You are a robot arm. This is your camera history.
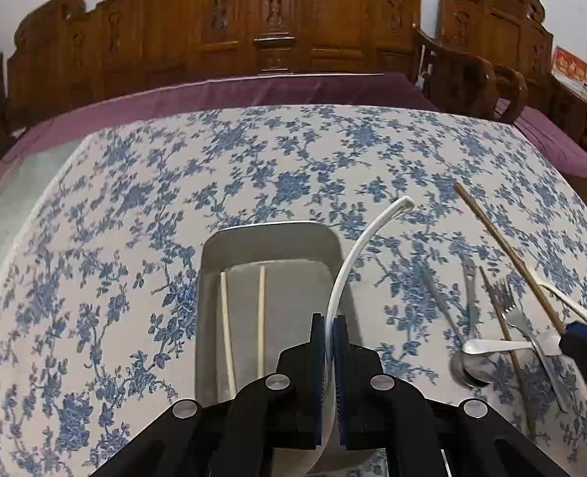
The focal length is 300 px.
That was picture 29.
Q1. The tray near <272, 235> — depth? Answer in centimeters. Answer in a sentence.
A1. It's roughly 28.3 centimeters from the lens.

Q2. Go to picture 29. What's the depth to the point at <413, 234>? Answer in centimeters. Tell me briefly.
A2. Maybe 33.7 centimeters.

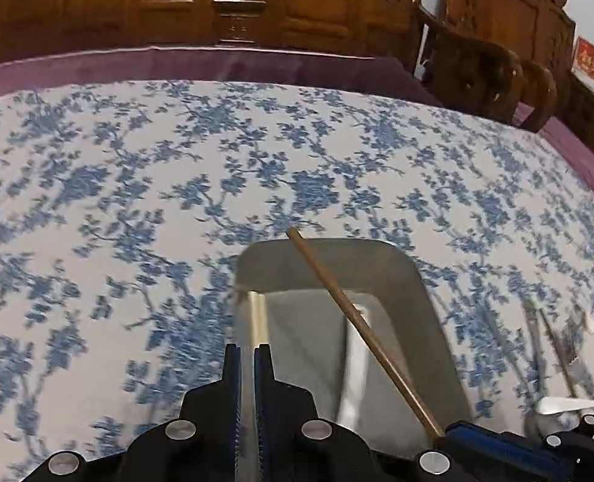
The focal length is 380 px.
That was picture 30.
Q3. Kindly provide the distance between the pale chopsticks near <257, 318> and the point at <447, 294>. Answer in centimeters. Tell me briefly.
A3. Roughly 16.9 centimeters.

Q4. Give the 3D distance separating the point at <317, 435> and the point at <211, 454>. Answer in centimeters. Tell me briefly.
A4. Estimated: 2.4 centimeters.

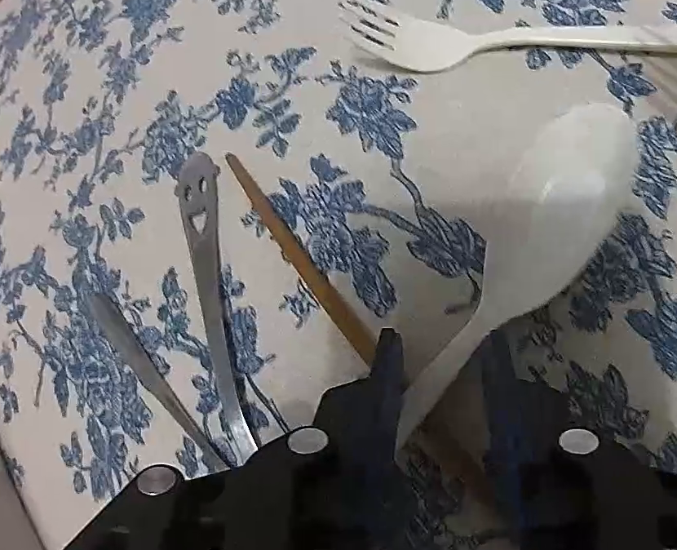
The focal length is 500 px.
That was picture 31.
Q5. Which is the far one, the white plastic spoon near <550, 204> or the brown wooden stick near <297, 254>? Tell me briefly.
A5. The brown wooden stick, I'd say.

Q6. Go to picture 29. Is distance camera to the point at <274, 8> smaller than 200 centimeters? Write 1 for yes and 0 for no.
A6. 1

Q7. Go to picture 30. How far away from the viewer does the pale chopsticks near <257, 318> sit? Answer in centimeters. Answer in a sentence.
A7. Its depth is about 25.1 centimeters.

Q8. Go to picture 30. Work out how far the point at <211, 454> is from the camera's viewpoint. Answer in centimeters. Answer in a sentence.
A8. I'd say 7.0 centimeters.

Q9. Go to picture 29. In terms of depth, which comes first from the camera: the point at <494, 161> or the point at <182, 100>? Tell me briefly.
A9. Looks like the point at <494, 161>.

